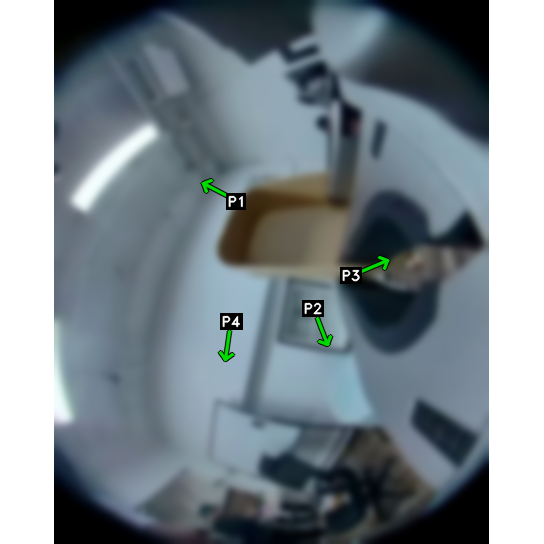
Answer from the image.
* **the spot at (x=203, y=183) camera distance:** 1.97 meters
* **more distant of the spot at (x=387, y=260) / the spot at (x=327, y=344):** the spot at (x=327, y=344)
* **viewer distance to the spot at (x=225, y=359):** 1.20 meters
